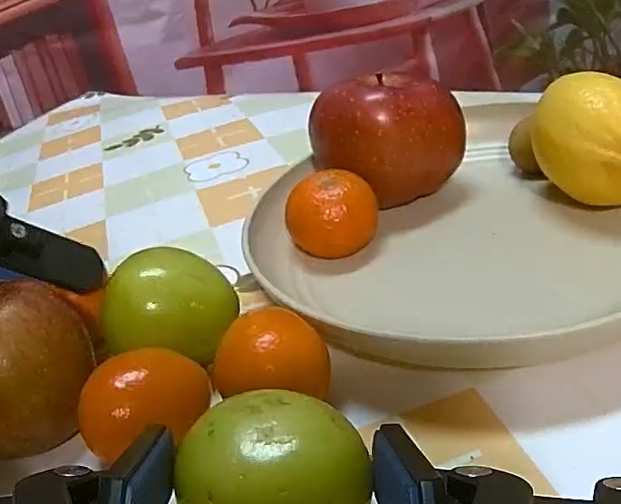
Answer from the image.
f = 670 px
Q: Depth reading at the spot at pixel (586, 425)? No need to be exact.
A: It's 0.18 meters away.
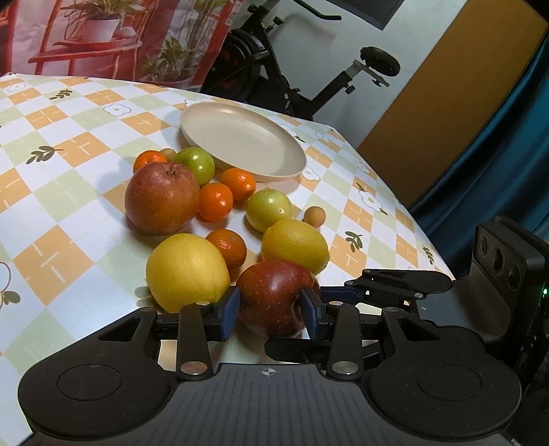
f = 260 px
Q: Depth reading at the spot at pixel (153, 269)? No need to be exact.
A: It's 0.15 meters away.
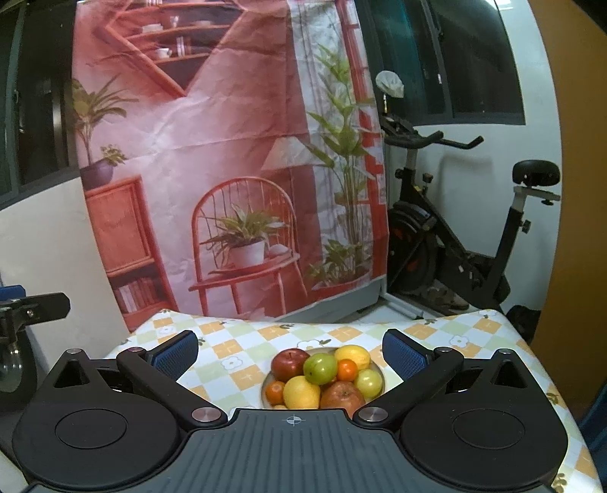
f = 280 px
Q: Depth reading at the spot at pixel (525, 293)? No need to be exact.
A: It's 1.04 meters away.
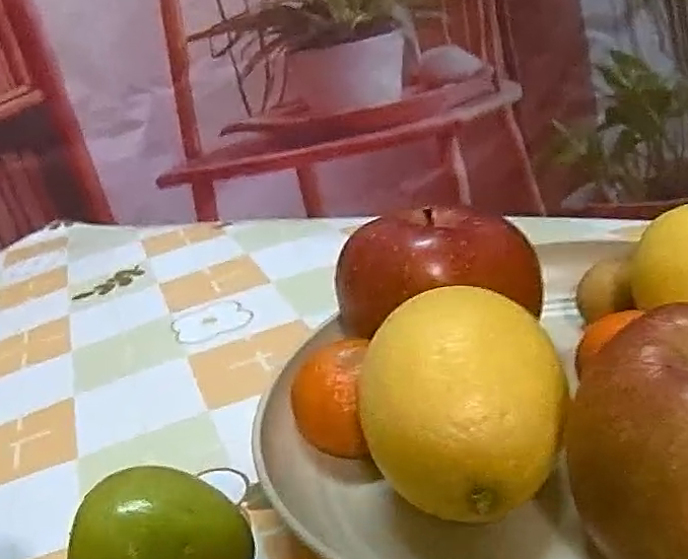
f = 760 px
Q: Depth reading at the spot at pixel (631, 326)? No need to be exact.
A: It's 0.17 meters away.
